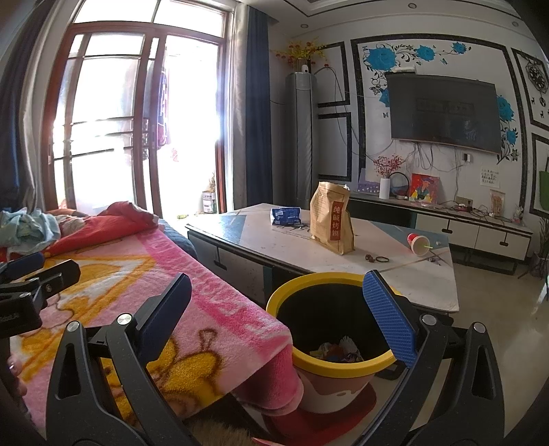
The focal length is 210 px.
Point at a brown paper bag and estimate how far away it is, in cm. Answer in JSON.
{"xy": [330, 219], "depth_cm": 73.9}
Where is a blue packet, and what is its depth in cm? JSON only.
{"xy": [281, 215], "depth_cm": 111.6}
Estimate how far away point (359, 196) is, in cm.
192.4
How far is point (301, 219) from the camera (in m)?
1.188
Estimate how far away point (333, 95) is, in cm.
214.8
